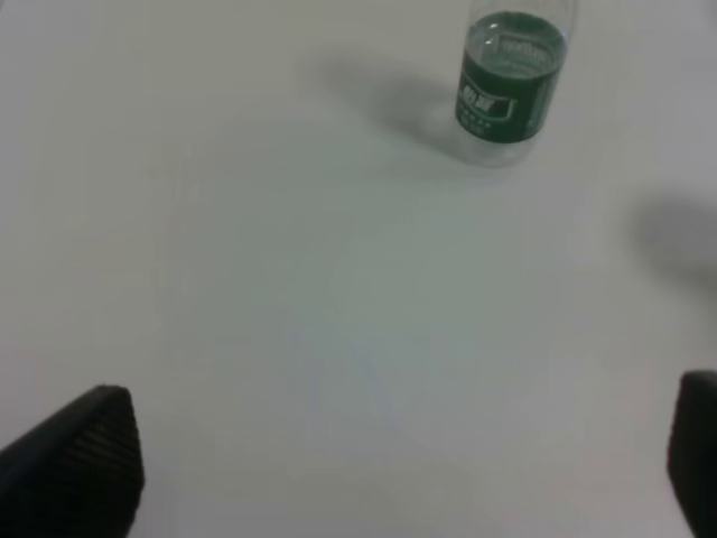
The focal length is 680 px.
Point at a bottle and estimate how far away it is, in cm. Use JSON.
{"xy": [519, 38], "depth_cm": 36.7}
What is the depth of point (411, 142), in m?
0.451
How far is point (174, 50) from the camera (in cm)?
50.3
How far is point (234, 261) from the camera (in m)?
0.386
